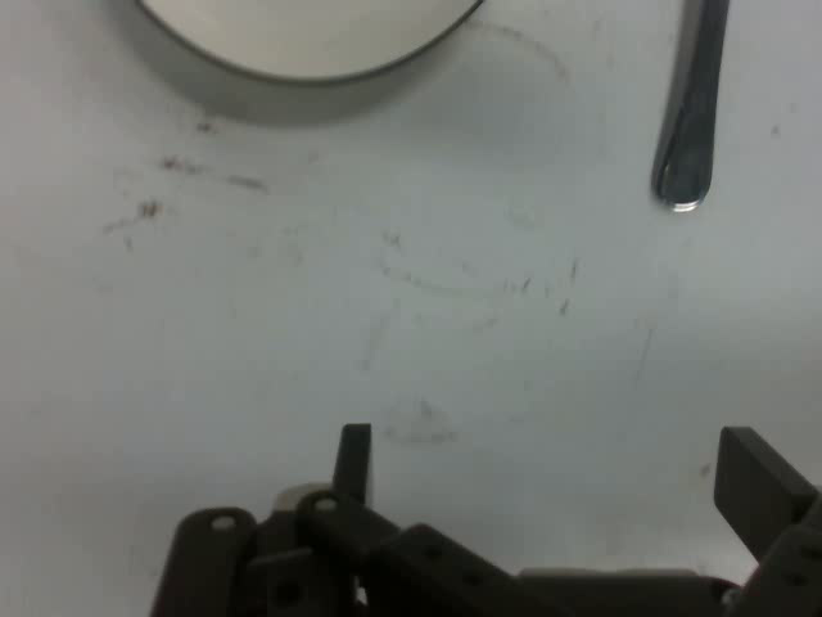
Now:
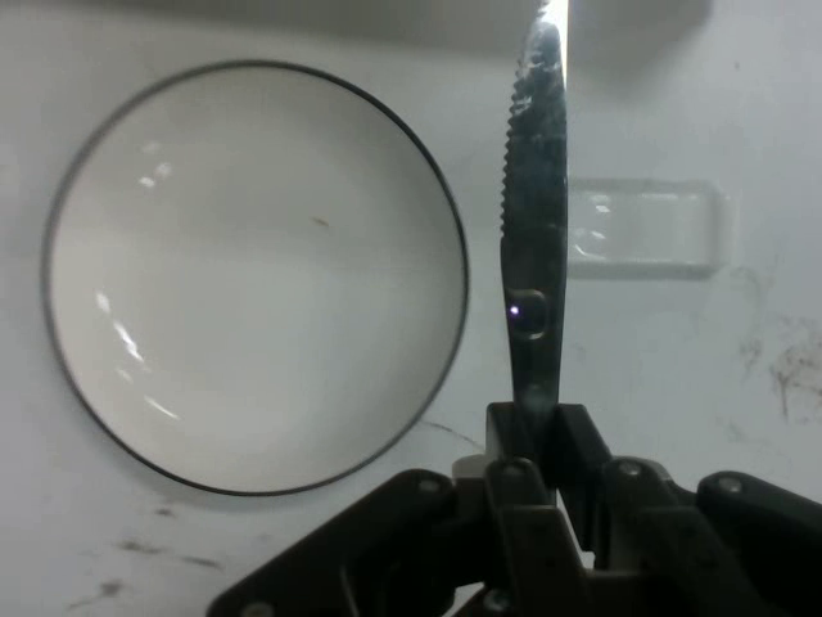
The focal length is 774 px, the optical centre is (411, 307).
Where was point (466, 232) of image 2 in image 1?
out of view
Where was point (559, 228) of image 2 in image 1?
out of view
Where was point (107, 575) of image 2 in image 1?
[144, 194]
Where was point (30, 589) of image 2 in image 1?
[64, 209]
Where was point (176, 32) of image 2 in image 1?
out of view
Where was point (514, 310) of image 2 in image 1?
out of view
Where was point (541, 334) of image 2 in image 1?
out of view
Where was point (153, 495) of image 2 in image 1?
[191, 109]
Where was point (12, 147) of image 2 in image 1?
out of view
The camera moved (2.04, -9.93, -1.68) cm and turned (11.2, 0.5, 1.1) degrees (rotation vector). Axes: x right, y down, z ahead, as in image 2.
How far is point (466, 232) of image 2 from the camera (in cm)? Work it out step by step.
Same point in image 1: out of view, so can't triangulate
Depth by eye ≈ 34.3 cm
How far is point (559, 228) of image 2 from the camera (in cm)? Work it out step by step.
Same point in image 1: out of view, so can't triangulate
Depth by eye ≈ 17.1 cm
